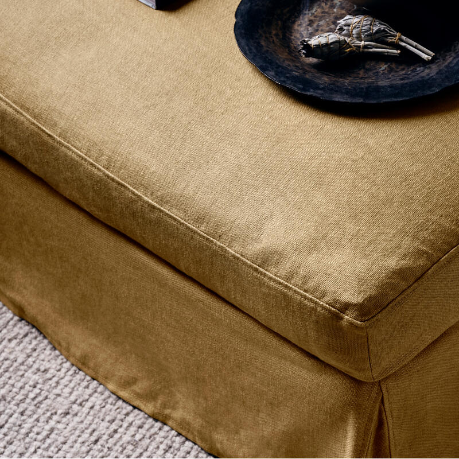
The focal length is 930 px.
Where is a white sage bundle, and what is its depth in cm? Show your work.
Pixel: (378, 34)
Opposite edges: (339, 20), (434, 55)
Size in pixels = sqrt((434 - 339)**2 + (55 - 20)**2) = 101 px
True size ~ 13.0 cm
Distance from the camera = focal length * true size / size in pixels = 930 * 13.0 / 101 = 119.7 cm
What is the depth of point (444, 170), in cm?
106.0
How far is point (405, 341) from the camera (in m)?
1.031
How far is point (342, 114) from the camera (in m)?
1.134
